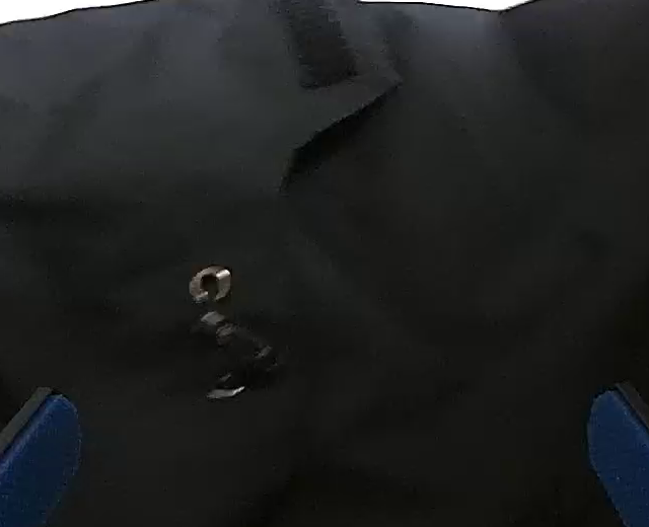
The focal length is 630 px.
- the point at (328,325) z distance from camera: 153 millimeters
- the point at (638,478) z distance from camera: 88 millimeters
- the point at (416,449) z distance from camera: 135 millimeters
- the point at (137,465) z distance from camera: 135 millimeters
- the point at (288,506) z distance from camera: 130 millimeters
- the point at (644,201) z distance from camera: 148 millimeters
